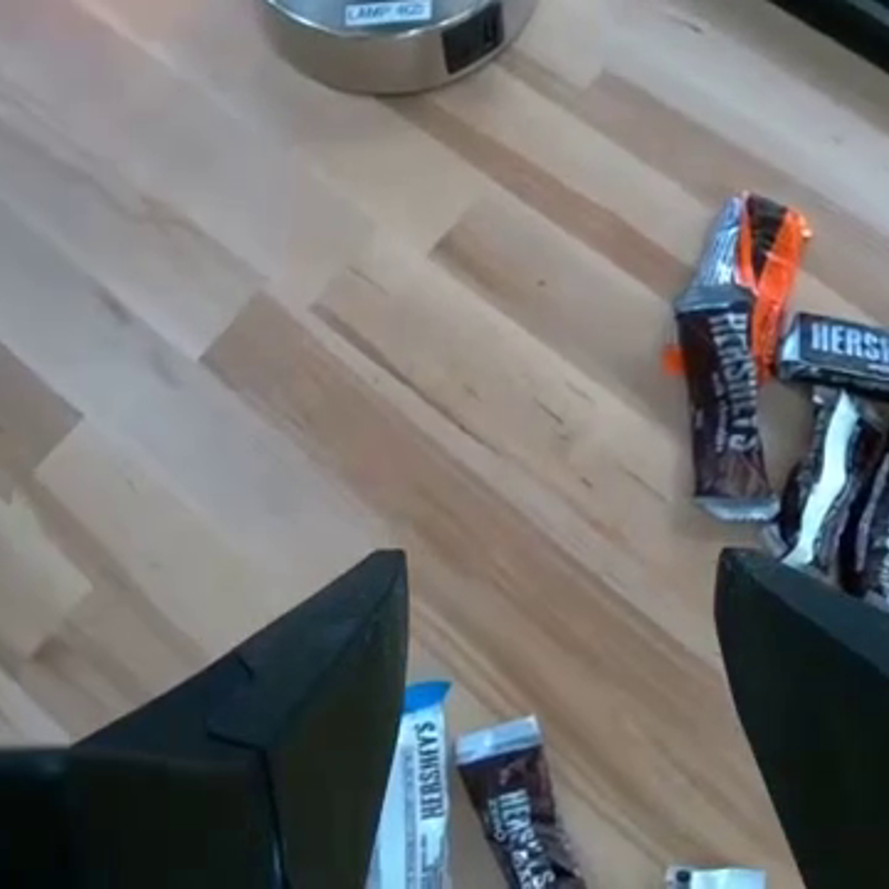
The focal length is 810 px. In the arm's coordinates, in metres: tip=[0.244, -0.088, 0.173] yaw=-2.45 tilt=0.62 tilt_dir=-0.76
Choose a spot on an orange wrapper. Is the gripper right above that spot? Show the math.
Orange wrapper: at (744, 272)
Spot straight below the gripper: (570, 630)
Error right in the picture: about 0.068 m
Error up in the picture: about 0.132 m
Picture right, in the arm's axes = (cos(yaw), sin(yaw)) = (cos(-2.45), sin(-2.45)) = (-0.770, -0.638)
Picture up, in the arm's axes = (-sin(yaw), cos(yaw)) = (0.638, -0.770)
Move = error right * picture right + error up * picture up = 0.068 * (-0.770, -0.638) + 0.132 * (0.638, -0.770) = (0.032, -0.145) m
Goal = tip + move = (0.244, -0.088) + (0.032, -0.145) = (0.276, -0.233) m
Length of the move = sqrt(0.032^2 + (-0.145)^2) = 0.148 m
Lined up (within 0.02 m)? 0.148 >= 0.02, so no
